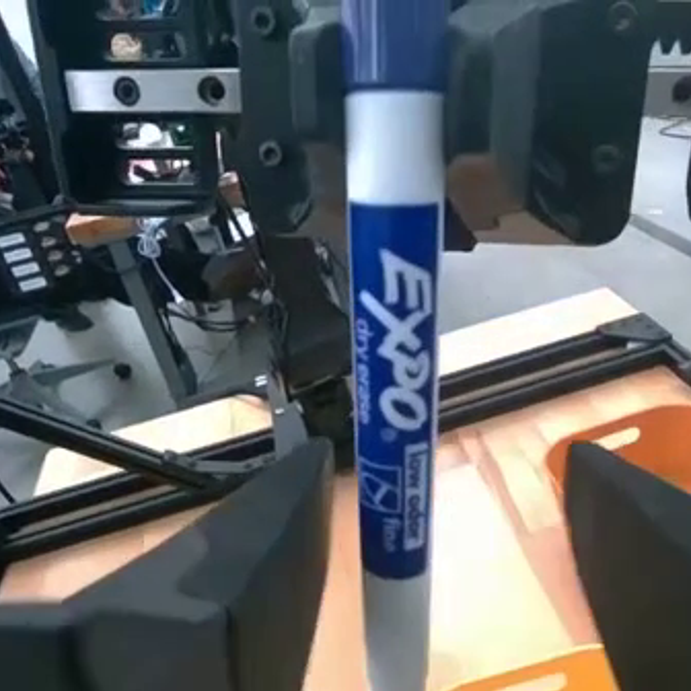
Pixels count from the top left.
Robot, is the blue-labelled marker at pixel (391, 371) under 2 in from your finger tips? Yes
